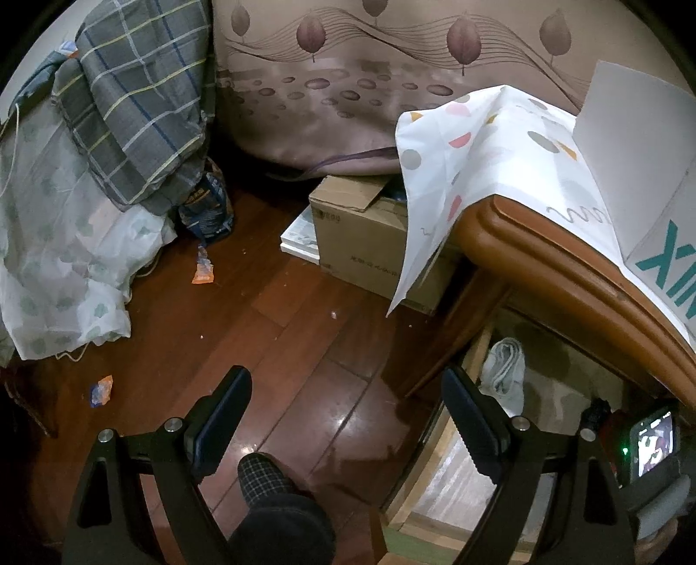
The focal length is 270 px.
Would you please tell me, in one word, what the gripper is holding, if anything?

Nothing

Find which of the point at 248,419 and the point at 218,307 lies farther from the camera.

The point at 218,307.

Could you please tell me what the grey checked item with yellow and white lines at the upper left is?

A piece of plaid fabric

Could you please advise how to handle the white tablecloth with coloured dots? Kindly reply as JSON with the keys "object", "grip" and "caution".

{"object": "white tablecloth with coloured dots", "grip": "pinch the hanging edge gently", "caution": "avoid pulling it, as things resting on top could slide or fall"}

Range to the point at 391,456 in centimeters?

46.0 centimetres.

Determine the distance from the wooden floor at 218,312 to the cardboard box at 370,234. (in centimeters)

43.1 centimetres.

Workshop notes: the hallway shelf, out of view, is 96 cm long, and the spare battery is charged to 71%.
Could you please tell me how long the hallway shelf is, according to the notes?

96 cm

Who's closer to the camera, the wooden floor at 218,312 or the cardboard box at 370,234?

The cardboard box.

